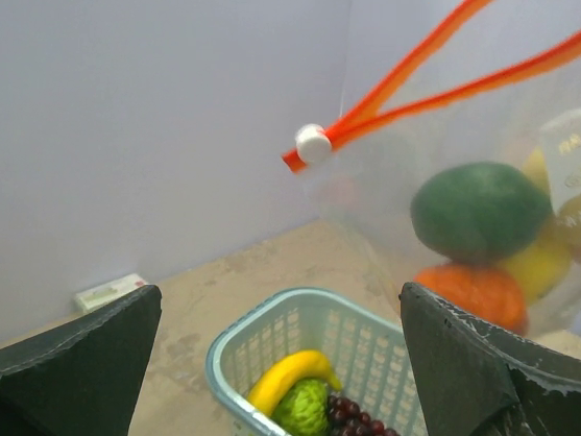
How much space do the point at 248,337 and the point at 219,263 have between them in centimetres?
44.6

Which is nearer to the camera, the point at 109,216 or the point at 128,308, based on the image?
the point at 128,308

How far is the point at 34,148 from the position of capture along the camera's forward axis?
593mm

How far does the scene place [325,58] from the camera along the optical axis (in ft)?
3.10

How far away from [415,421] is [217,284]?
18.03 inches

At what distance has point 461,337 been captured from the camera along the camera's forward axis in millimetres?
93

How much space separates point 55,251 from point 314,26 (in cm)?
67.8

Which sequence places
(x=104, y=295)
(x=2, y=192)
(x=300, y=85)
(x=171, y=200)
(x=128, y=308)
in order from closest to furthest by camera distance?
1. (x=128, y=308)
2. (x=2, y=192)
3. (x=104, y=295)
4. (x=171, y=200)
5. (x=300, y=85)

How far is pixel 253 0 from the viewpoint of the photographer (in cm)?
76.3

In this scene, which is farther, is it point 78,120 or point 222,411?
point 78,120

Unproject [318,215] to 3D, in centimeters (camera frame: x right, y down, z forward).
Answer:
(7.7, -0.7, 110.5)

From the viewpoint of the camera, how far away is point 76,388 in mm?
92

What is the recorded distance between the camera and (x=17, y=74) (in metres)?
0.55

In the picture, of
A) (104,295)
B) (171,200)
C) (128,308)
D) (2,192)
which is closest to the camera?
(128,308)

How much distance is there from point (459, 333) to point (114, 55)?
2.214 feet

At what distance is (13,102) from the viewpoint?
0.56 metres

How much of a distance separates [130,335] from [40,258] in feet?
2.06

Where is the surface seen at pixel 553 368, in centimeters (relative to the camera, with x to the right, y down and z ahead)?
(4.8, 2.7, 7.1)

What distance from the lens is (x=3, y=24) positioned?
1.725ft

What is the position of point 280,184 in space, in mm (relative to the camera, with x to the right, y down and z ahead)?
(-24, -80, 968)

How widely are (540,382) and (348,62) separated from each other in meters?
1.01

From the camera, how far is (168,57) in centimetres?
68.7
